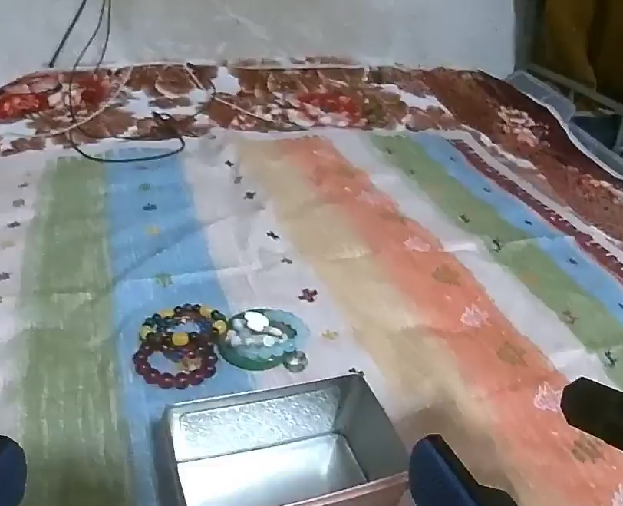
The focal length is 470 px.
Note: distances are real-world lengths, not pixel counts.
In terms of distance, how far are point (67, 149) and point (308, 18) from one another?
68.0 cm

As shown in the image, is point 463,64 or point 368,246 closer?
point 368,246

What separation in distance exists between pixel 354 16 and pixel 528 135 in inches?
21.13

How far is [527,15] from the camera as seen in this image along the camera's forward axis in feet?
4.080

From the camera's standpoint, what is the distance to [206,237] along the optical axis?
1.834ft

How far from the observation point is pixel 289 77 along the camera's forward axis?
1.061m

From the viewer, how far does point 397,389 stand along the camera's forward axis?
399 mm

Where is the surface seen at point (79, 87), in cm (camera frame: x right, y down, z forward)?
(-50.1, -38.9, 92.7)

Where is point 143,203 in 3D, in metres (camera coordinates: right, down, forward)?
(-0.229, -0.072, 0.619)

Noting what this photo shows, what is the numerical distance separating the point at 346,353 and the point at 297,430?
0.115 m

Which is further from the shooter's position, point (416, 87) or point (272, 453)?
point (416, 87)

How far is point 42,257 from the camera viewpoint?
1.602 feet

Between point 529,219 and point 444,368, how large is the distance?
17.97 inches

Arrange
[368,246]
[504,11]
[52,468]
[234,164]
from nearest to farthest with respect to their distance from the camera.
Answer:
[52,468], [368,246], [234,164], [504,11]

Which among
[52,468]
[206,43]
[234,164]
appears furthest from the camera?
[206,43]

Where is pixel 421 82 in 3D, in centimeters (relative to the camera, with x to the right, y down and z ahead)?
(30.7, -45.5, 118.8)

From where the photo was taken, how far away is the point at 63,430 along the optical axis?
1.000ft

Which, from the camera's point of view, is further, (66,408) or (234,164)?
(234,164)

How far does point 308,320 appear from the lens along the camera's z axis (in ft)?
1.514

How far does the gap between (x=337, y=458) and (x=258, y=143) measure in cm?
62.7

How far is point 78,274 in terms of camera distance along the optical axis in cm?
47.4

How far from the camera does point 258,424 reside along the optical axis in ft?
1.023

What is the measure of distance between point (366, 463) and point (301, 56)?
1048mm
